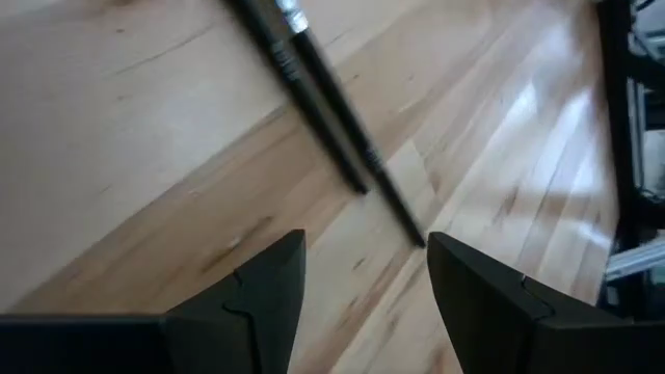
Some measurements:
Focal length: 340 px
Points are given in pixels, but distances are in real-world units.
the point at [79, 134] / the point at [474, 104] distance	18 cm.
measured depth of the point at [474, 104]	18 cm.
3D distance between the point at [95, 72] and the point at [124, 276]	5 cm.
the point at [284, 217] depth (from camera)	11 cm.
